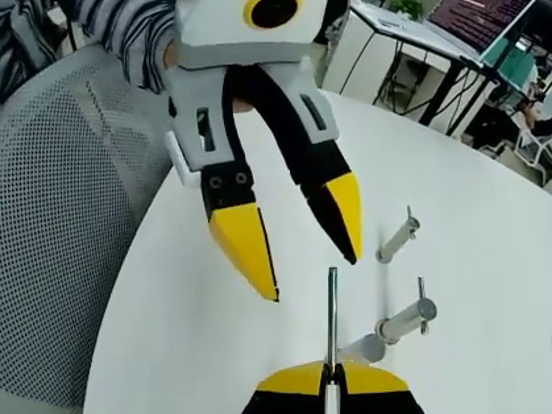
is point (173, 214) nearer to camera compared to point (343, 198)
Nope

Distance between point (343, 198) and point (340, 222) please
Reply in plain English.
1.3cm

Which object lies further away from the lens, point (79, 243) or point (156, 158)? Reply in plain English.
Point (156, 158), it's more distant.

Could you estimate how far point (387, 140) is from the camera? Reply in plain English.
Close to 43.4cm.

Is point (373, 17) less than 100cm from the camera?
Yep

Could you estimate how far point (340, 222) is from the camera? Reply in plain English.
14.3cm from the camera.

